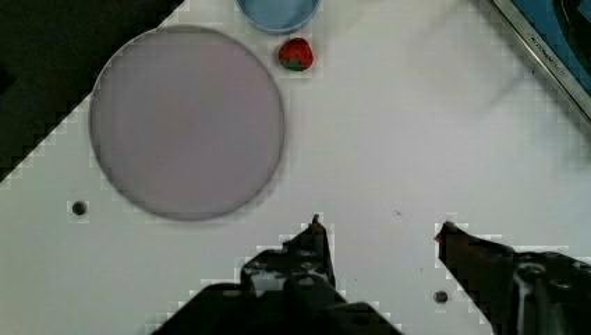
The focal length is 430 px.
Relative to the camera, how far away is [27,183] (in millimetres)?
554

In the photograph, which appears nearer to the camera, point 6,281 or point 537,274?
point 537,274

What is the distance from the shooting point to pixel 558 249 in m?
0.55

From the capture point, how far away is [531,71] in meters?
0.56

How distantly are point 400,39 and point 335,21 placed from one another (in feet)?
0.29

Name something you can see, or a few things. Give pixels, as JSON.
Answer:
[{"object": "lilac plate", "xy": [187, 122]}]

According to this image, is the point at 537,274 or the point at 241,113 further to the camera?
the point at 241,113

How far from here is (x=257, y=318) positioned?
10.4cm

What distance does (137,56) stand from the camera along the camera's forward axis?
0.52 m

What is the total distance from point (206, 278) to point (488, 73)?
449 millimetres

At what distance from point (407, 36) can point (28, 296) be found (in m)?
0.59

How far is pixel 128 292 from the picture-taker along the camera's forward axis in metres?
0.55

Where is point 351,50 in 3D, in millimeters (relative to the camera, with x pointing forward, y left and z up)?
(560, -66, 146)

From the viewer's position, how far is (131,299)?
549mm

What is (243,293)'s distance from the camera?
10.5 centimetres

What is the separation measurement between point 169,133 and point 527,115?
0.46m

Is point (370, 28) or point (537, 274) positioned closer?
point (537, 274)

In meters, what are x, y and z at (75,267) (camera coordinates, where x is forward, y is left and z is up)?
(0.550, 0.288, -0.132)
